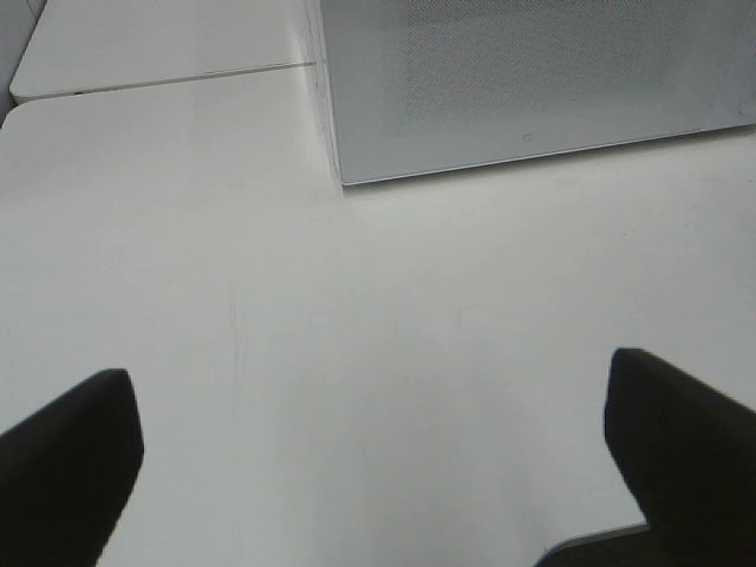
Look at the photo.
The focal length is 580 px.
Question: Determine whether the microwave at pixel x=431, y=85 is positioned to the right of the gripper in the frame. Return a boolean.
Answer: true

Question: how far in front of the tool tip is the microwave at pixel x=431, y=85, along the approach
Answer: 37.6 cm along the approach axis.

